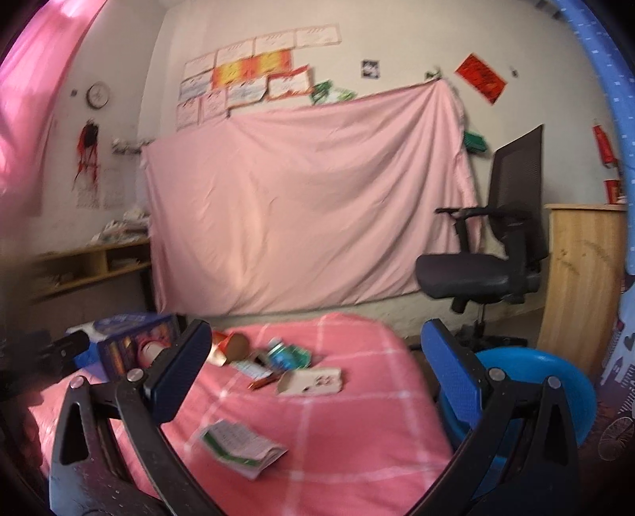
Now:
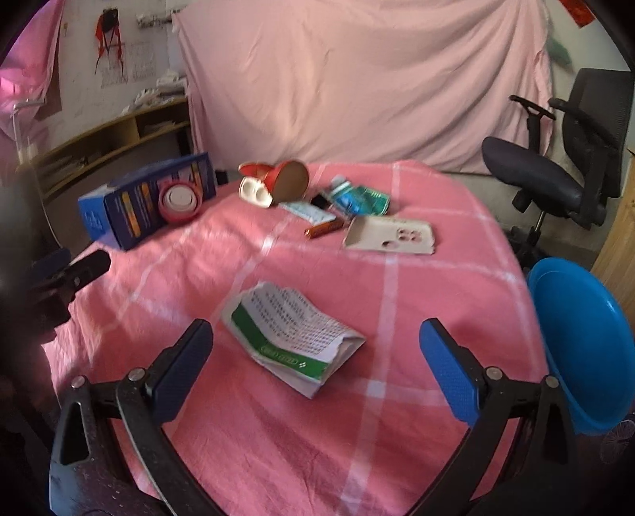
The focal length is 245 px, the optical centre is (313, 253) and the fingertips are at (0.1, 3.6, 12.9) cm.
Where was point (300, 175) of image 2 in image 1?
[244, 342]
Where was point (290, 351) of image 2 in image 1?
[240, 456]
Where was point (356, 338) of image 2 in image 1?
[282, 448]
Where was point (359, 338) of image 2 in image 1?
[284, 448]
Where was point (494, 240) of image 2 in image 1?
[396, 368]
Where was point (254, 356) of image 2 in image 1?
[218, 460]
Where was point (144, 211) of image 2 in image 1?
[126, 358]
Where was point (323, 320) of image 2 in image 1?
[260, 440]
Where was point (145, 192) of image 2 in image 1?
[127, 343]
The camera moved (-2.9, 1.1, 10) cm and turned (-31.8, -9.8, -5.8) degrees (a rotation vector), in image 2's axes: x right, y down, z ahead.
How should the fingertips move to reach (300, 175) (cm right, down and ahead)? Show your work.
Same point in image 1: (244, 342)
Lens distortion: too large to triangulate
Depth ≈ 26.2 cm
Right of the camera ≈ -1.4 cm
Down from the camera ≈ -8.6 cm
Offset = (right, down, depth) - fingertips = (-1.4, -8.6, 26.2) - (0.1, 3.6, 12.9) = (-1.5, -12.2, 13.3) cm
Between the fingers? no
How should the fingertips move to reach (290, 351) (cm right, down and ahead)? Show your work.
Same point in image 1: (240, 456)
Lens distortion: too large to triangulate
Depth ≈ 11.2 cm
Right of the camera ≈ -1.1 cm
Down from the camera ≈ 4.8 cm
Offset = (right, down, depth) - fingertips = (-1.1, 4.8, 11.2) - (0.1, 3.6, 12.9) = (-1.2, 1.2, -1.7) cm
Between the fingers? yes
